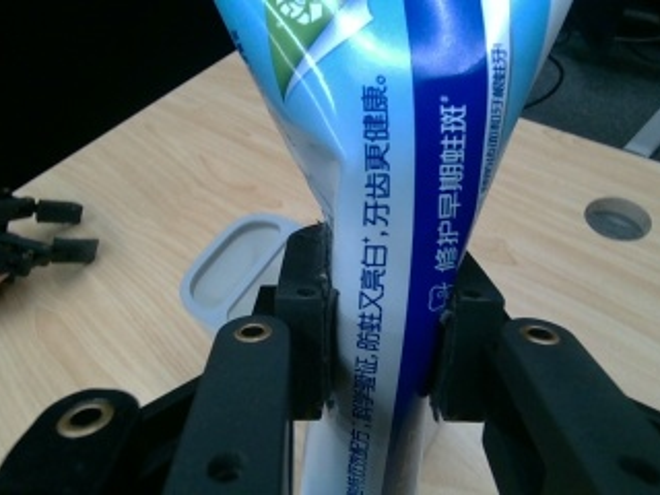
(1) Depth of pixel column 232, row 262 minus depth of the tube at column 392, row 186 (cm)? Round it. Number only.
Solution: 21
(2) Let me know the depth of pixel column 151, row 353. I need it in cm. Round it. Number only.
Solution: 36
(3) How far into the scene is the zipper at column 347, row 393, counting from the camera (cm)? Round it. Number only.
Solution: Not in this picture.
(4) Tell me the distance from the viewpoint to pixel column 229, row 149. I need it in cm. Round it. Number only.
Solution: 51
